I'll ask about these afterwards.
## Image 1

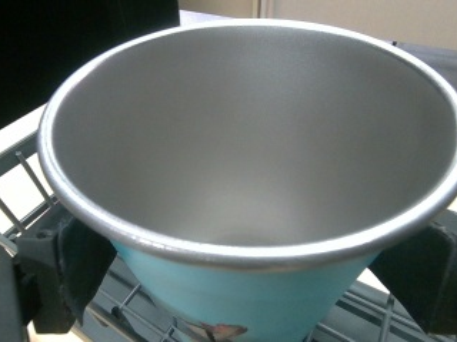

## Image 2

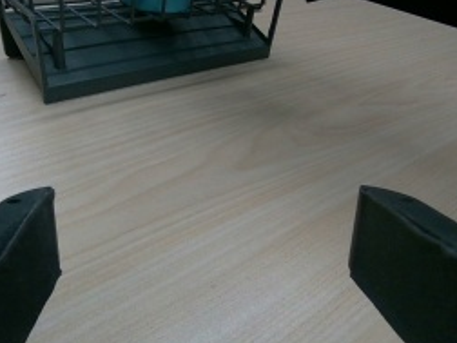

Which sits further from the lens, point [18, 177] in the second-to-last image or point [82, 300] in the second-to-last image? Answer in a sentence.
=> Ranking point [82, 300] in the second-to-last image and point [18, 177] in the second-to-last image by depth, the farther comes out as point [18, 177] in the second-to-last image.
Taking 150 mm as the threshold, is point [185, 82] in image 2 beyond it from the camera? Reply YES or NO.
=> YES
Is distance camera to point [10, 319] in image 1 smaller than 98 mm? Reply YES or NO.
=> YES
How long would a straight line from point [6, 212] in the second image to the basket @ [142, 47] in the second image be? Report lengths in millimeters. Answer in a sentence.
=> The distance separating point [6, 212] in the second image and the basket @ [142, 47] in the second image is roughly 276 mm.
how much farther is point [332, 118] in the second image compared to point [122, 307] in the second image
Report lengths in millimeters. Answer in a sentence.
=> The front-to-back separation from point [122, 307] in the second image back to point [332, 118] in the second image is 170 mm.
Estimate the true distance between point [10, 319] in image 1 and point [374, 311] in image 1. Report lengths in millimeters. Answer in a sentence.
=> A straight line from point [10, 319] in image 1 to point [374, 311] in image 1 would be 166 mm long.
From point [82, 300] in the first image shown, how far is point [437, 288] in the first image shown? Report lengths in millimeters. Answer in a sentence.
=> The distance separating point [82, 300] in the first image shown and point [437, 288] in the first image shown is roughly 81 mm.
